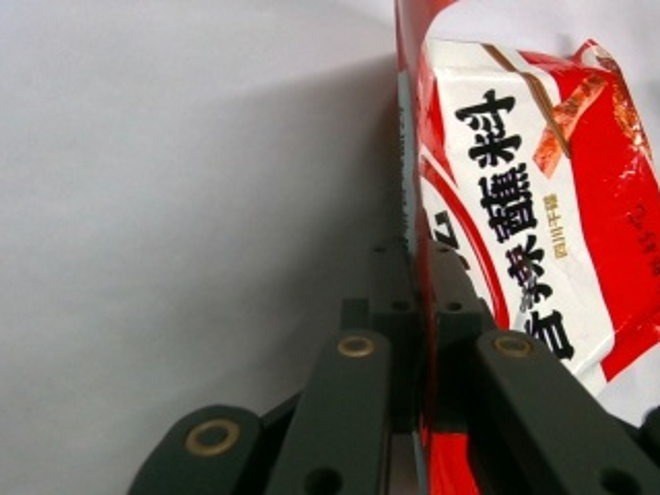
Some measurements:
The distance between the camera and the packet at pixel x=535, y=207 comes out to 167 millimetres.
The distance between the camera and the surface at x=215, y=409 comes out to 63 millimetres.
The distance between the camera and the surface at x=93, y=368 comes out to 97 millimetres.
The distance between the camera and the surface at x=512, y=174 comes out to 162 millimetres.
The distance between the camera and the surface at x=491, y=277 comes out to 158 millimetres.
